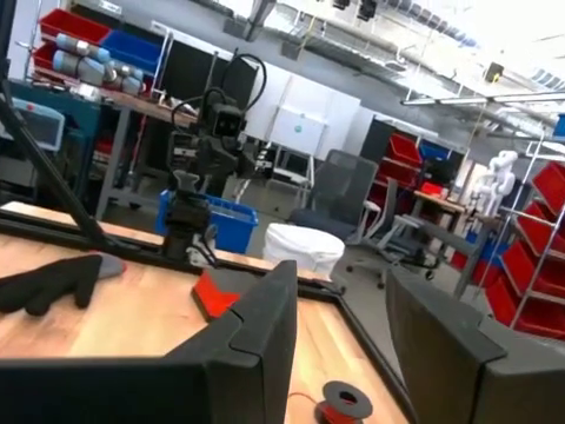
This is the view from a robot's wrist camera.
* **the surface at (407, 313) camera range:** 9 cm
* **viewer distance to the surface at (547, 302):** 284 cm
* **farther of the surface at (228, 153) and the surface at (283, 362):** the surface at (228, 153)
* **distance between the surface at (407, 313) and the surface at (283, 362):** 3 cm
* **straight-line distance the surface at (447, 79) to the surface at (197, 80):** 354 cm
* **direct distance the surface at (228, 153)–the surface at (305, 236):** 146 cm
